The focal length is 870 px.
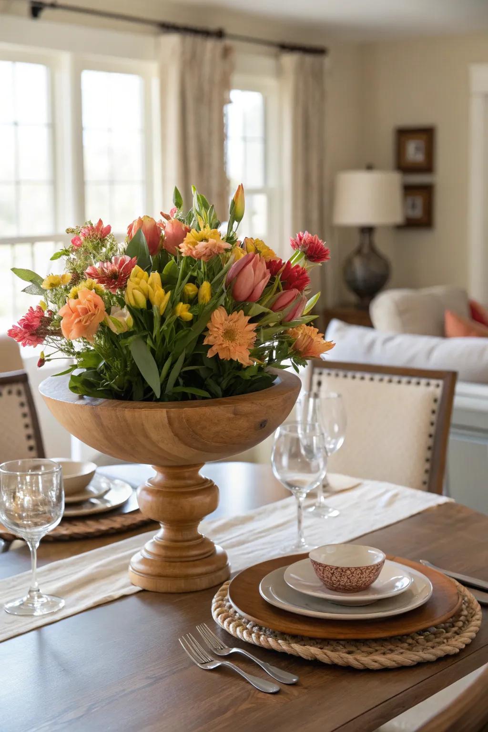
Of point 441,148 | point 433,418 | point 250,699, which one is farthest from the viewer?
point 441,148

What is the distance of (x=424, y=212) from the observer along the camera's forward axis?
695 centimetres

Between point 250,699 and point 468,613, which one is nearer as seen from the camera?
point 250,699

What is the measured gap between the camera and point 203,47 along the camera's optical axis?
17.5ft

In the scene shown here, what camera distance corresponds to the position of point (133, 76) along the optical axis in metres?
5.27

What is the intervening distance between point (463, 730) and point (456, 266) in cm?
651

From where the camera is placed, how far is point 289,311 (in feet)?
4.34

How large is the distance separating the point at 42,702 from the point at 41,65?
4353mm

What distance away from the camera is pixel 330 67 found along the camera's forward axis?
22.0 feet

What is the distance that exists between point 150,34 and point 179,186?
2.97 ft

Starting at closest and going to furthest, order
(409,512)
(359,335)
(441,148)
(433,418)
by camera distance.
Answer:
(409,512), (433,418), (359,335), (441,148)

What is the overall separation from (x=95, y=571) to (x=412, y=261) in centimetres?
608

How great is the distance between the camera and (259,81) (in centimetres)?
614

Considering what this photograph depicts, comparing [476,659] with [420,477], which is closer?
[476,659]

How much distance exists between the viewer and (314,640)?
1120 mm

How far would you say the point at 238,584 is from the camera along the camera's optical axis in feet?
4.11

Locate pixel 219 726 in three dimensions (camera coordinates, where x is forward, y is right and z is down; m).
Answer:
(0.95, -0.03, 0.39)

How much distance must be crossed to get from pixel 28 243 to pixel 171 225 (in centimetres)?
371

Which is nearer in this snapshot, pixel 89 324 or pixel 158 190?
pixel 89 324

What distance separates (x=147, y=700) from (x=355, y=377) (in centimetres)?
136

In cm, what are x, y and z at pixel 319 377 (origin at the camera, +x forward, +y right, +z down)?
(232, 20, 3)

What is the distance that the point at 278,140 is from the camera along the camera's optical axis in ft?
20.6

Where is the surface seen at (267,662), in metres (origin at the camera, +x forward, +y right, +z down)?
(1.09, 0.03, 0.37)
